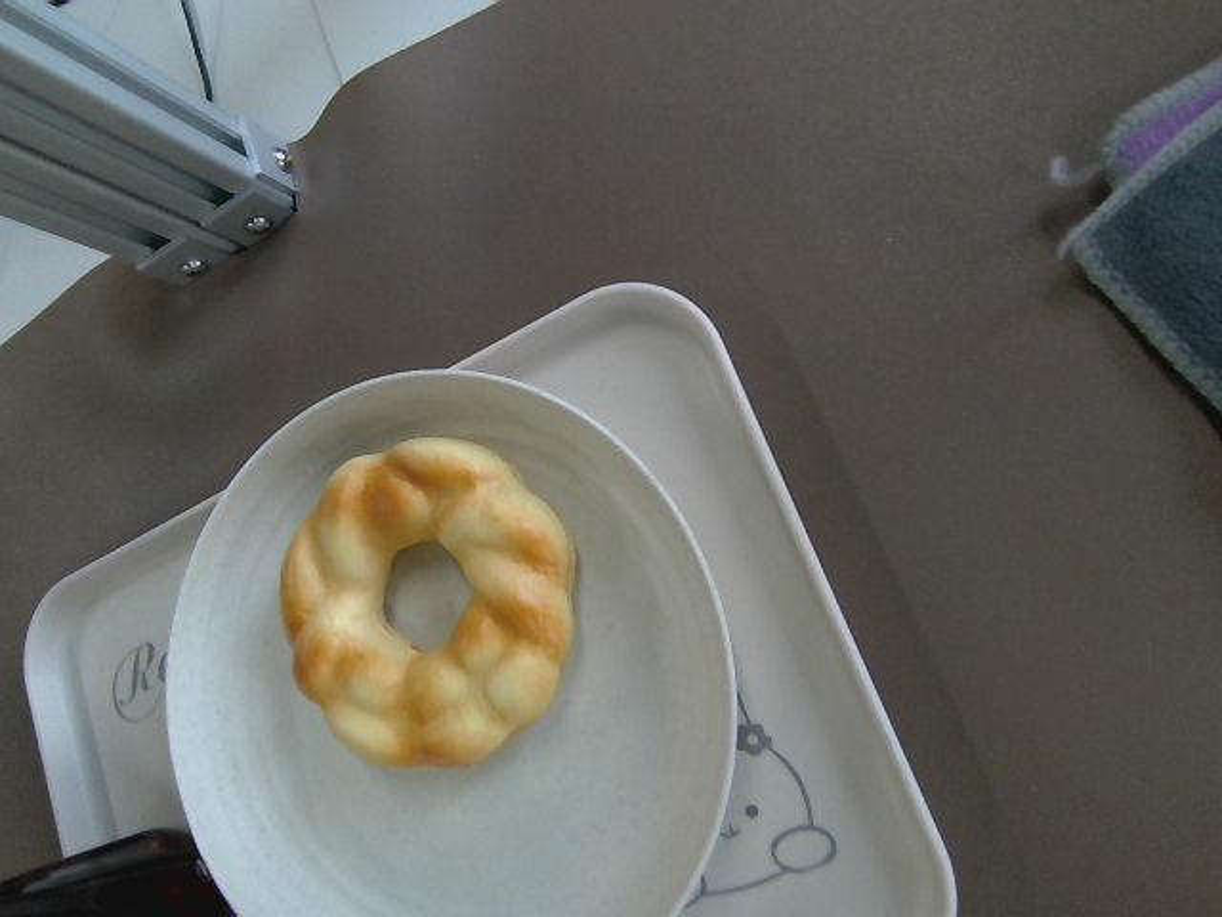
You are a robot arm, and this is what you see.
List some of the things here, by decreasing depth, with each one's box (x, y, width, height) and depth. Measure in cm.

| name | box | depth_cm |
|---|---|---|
| aluminum profile frame | [0, 0, 298, 283] | 28.6 |
| white plate | [168, 371, 567, 546] | 26.5 |
| braided ring bread | [281, 437, 294, 329] | 25.8 |
| white rectangular tray | [25, 285, 932, 632] | 24.5 |
| gray cloth | [1067, 63, 155, 348] | 22.8 |

